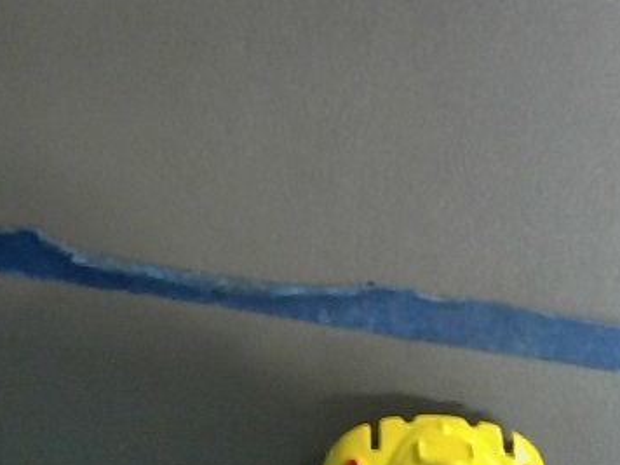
- What depth would a depth sensor at the camera report for the spot at (60,429) (cm)?
- 15.7 cm
- how far away is the spot at (472,418) from the camera in this shot
Give it in cm.
- 15.7 cm
- Let me check the distance from the spot at (60,429) to the spot at (486,16). Give it in cm.
- 11.2 cm
- Quick sanity check: the spot at (420,439) more than 20 cm out from the camera?
- no
